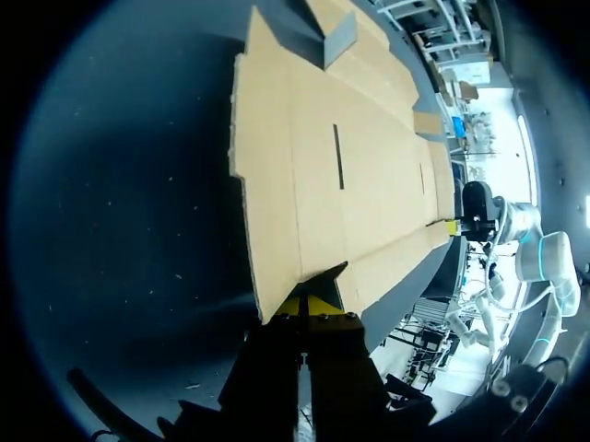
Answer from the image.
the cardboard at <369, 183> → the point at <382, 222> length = 36 mm
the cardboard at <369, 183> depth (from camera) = 138 mm
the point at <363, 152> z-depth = 134 mm
